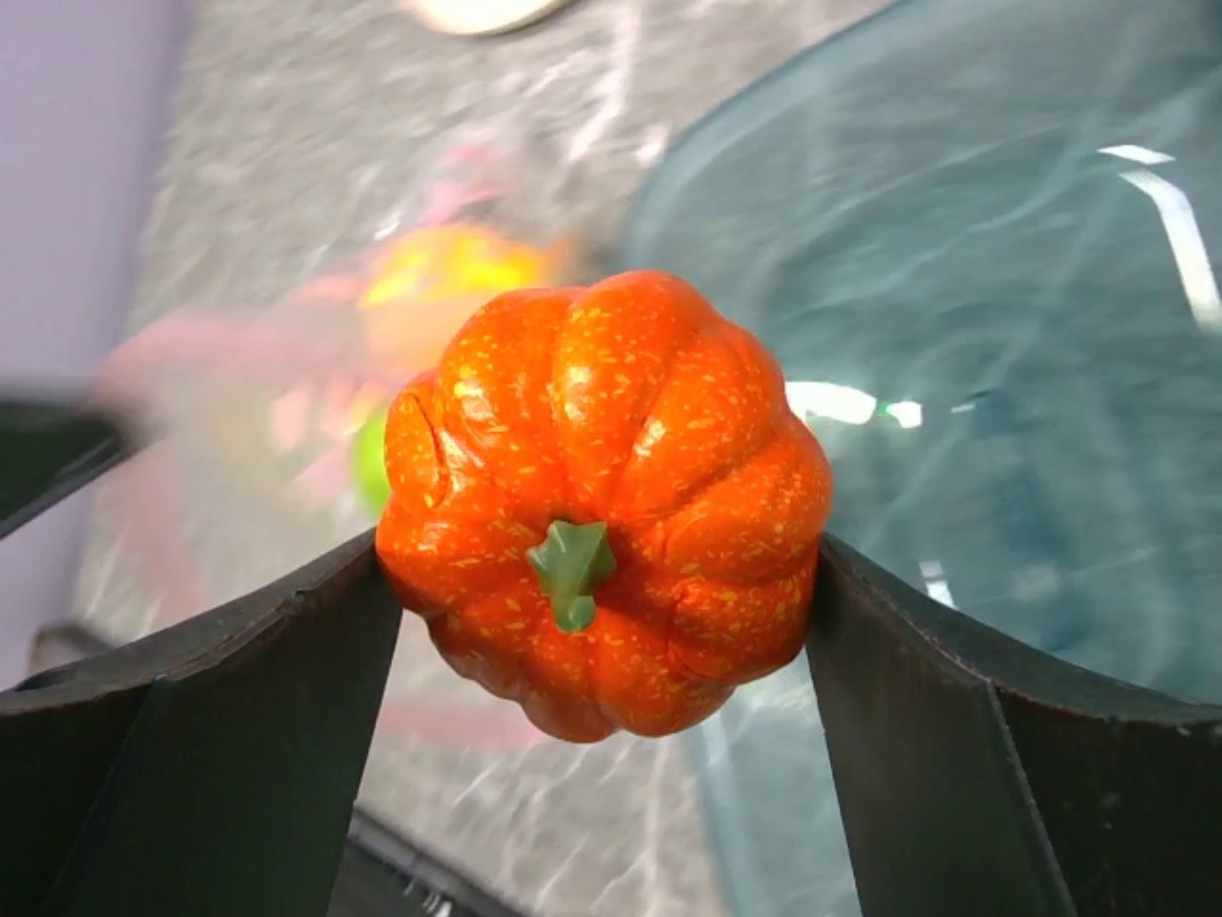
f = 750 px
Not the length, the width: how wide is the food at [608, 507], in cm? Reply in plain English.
Best guess: 7.0 cm.
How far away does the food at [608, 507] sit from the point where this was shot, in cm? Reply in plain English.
Around 11.0 cm.
